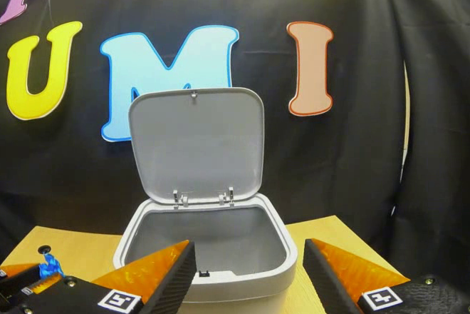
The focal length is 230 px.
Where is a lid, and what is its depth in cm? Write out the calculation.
Location: (196, 127)
Edge pixels: (133, 148), (263, 143)
Size in the image = sqrt((263 - 133)^2 + (148 - 143)^2) = 130 px
True size ≈ 18.3 cm
Distance = focal length * true size / size in the image = 230 * 18.3 / 130 = 32.4 cm
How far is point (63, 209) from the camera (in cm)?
51.7
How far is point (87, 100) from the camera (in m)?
0.46
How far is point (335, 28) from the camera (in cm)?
56.1
